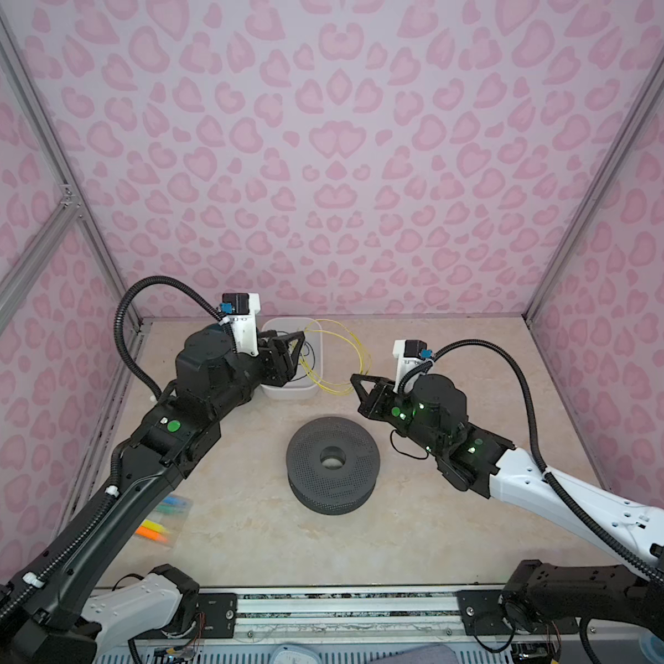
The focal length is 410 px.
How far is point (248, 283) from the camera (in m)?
1.174
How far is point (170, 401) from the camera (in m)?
0.536
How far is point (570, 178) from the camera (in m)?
0.949
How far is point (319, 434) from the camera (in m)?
0.916
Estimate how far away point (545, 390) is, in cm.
106.4
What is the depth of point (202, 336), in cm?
51.5
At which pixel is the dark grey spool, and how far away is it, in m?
(346, 489), 0.833 m
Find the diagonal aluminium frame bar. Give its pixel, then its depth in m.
(46, 233), 0.847 m
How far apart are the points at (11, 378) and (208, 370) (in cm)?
53.6
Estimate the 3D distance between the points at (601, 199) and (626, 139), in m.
0.133
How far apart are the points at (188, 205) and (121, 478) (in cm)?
73.2
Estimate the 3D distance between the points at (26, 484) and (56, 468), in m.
0.089
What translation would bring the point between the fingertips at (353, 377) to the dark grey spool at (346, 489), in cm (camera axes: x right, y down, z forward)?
-0.7, 23.0, 7.7
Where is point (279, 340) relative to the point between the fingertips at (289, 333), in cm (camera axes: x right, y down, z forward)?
-1.0, 1.3, -8.9
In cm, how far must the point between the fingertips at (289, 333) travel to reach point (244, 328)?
10.9
